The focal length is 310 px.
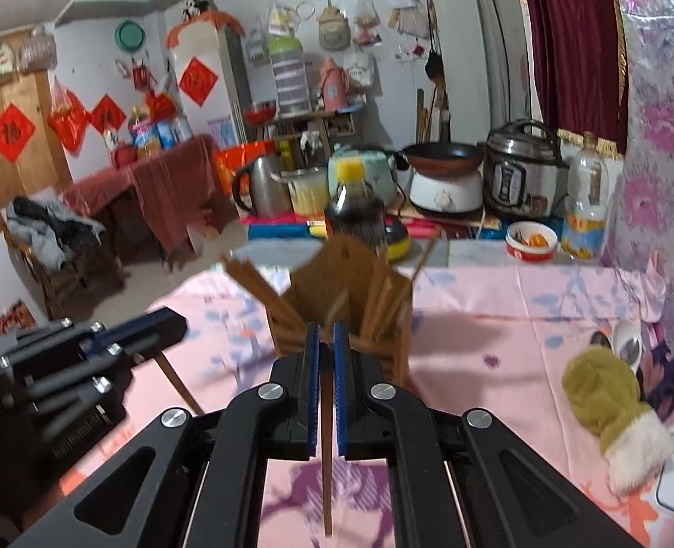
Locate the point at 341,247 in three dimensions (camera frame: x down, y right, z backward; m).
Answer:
(-0.028, 0.005, -0.327)

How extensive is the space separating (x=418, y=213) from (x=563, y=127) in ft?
1.871

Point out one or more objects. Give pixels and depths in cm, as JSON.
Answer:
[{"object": "wooden slatted utensil holder", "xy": [341, 303], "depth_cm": 32.5}]

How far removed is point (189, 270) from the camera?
1.850 meters

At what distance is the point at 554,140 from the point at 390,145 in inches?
69.95

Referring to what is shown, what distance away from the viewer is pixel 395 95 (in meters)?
2.049

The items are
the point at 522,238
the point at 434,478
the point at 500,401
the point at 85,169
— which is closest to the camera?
the point at 434,478

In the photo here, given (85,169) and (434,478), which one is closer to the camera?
(434,478)

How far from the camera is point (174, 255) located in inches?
78.77

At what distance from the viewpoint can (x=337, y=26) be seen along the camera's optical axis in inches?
69.78

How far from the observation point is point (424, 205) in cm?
85.1

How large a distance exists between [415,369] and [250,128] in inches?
97.47

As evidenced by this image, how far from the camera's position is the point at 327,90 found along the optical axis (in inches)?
71.86

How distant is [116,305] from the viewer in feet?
5.232

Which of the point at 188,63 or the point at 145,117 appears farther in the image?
the point at 188,63

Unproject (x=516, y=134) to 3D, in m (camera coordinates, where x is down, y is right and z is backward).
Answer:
(-0.396, 0.534, -0.729)

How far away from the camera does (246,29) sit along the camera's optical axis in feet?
6.329

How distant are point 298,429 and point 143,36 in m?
3.516
